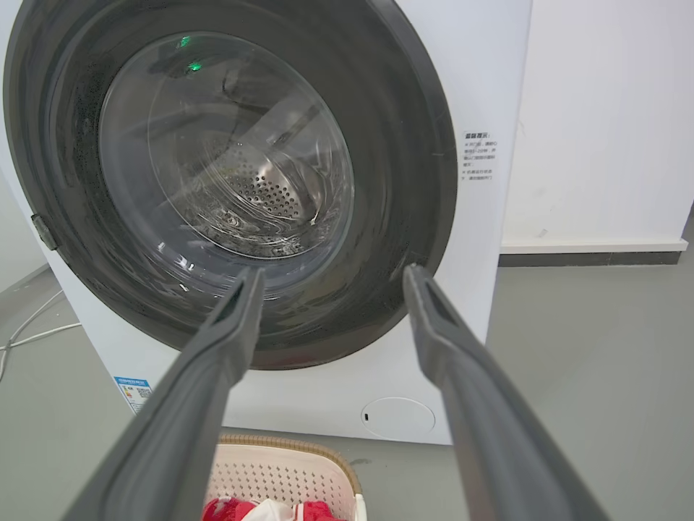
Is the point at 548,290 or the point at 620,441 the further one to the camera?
the point at 548,290

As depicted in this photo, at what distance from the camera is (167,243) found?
1.489 ft

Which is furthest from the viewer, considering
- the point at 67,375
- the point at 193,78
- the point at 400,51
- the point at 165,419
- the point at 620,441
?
the point at 67,375

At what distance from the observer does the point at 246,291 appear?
0.098 m

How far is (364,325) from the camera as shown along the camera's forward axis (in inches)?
16.29

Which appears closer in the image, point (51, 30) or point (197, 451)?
point (197, 451)

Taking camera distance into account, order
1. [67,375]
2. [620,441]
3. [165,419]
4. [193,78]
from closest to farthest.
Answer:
[165,419] < [193,78] < [620,441] < [67,375]

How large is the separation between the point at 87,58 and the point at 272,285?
0.995 feet

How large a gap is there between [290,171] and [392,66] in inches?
7.05

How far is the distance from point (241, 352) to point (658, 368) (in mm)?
890

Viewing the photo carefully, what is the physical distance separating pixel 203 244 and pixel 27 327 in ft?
3.164

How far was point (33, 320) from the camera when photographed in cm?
102.7

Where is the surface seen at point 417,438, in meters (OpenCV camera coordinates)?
(0.112, 0.286, 0.580)

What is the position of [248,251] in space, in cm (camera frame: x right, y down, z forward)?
(-13.3, -1.2, 47.2)

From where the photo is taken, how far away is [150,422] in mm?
63

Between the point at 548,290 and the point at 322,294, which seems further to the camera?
the point at 548,290

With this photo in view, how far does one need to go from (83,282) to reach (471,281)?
0.487 m

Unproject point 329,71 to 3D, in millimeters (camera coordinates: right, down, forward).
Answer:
(-16, -161, 300)

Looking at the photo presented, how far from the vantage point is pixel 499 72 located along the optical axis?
30.6 centimetres

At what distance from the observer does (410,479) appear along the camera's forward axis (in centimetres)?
56.1

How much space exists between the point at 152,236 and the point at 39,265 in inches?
42.31

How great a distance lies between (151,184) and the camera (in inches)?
16.92

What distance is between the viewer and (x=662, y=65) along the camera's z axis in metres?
0.755
